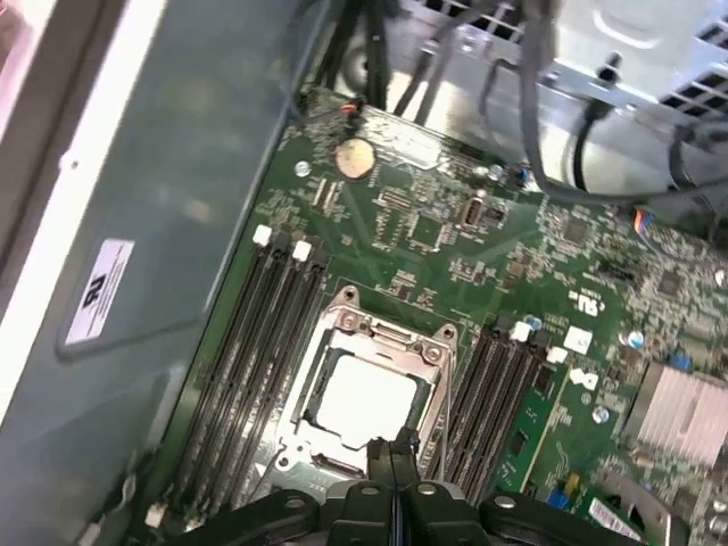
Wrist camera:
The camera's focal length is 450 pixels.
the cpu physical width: 1.7 inches.
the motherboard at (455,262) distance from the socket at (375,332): 2.2 inches.
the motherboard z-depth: 9.4 inches.
